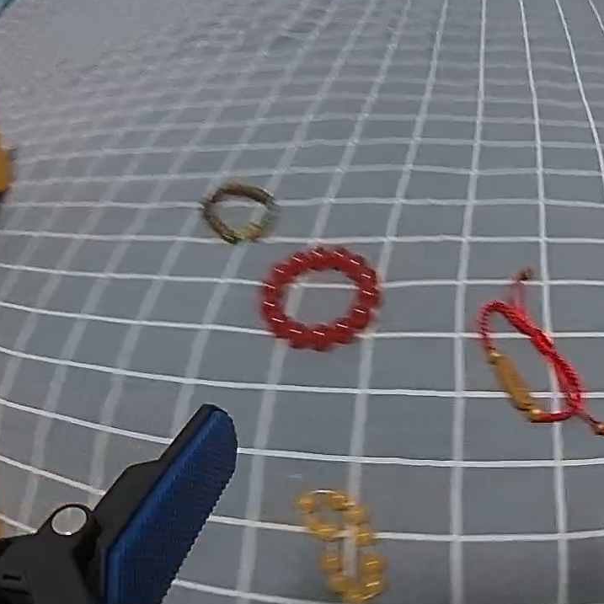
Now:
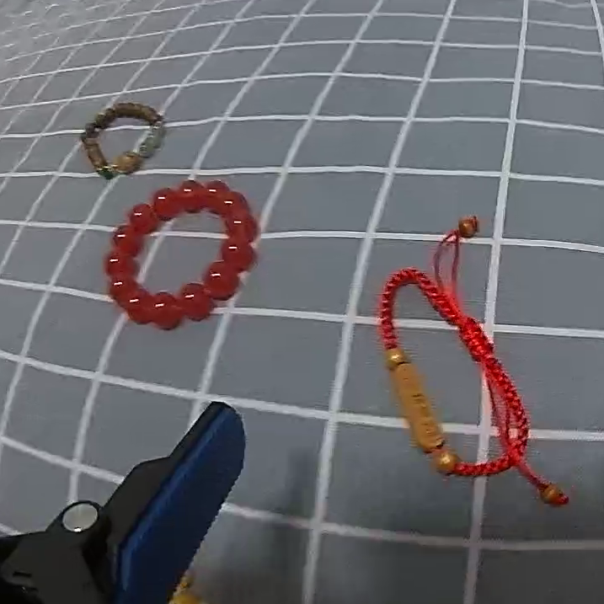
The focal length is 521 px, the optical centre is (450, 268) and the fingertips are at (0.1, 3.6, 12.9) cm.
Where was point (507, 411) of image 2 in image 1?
[568, 382]
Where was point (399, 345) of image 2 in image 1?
[496, 348]
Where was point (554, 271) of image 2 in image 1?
[584, 299]
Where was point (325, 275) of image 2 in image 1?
[436, 309]
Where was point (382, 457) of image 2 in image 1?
[494, 416]
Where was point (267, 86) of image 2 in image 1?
[356, 176]
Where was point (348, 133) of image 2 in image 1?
[429, 213]
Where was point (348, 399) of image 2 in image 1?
[467, 383]
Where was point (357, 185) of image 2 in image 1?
[445, 249]
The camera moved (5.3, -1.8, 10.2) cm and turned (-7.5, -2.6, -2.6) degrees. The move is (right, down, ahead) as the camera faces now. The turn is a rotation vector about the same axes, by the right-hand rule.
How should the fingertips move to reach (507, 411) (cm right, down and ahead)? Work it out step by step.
Match in image 1: (568, 382)
Lens distortion: small
Without the rotation = (568, 382) rotated by (7.5, 2.6, 2.6) degrees = (587, 319)
Shift in y = 319 - 411 = -92 px
Pixels from centre = 319 - 268 = 51 px
Depth = (focal length * move down - pixels from centre * move ahead) / shift = (521 * (-1.8) - 51 * 10.2) / (-92) = (-937.8 - 520.2) / (-92) = -1458 / (-92) = 15.8 cm
Right of the camera = (x - centre x) * depth / focal length = (507 - 450) * 15.8 / 521 = 1.7 cm
Down from the camera = (y - centre y) * depth / focal length = (411 - 268) * 15.8 / 521 = 4.3 cm
Offset = (right, down, depth) - fingertips = (1.7, 4.3, 15.8) - (0.1, 3.6, 12.9) = (1.6, 0.7, 2.9) cm
If I closed now, would that point be between the fingertips? no
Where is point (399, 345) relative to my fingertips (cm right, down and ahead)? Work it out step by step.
Match in image 1: (496, 348)
Lens distortion: small
Without the rotation = (496, 348) rotated by (7.5, 2.6, 2.6) degrees = (517, 282)
Shift in x = 517 - 399 = 118 px
Pixels from centre = 517 - 450 = 67 px
Depth = (focal length * move right - pixels from centre * move ahead) / shift = (521 * 5.3 - 67 * 10.2) / 118 = (2761.3 - 683.4) / 118 = 2077.9 / 118 = 17.6 cm
Right of the camera = (x - centre x) * depth / focal length = (399 - 450) * 17.6 / 521 = -1.7 cm
Down from the camera = (y - centre y) * depth / focal length = (345 - 268) * 17.6 / 521 = 2.6 cm
Offset = (right, down, depth) - fingertips = (-1.7, 2.6, 17.6) - (0.1, 3.6, 12.9) = (-1.8, -1.0, 4.7) cm
If I closed now, would that point be between the fingertips? no
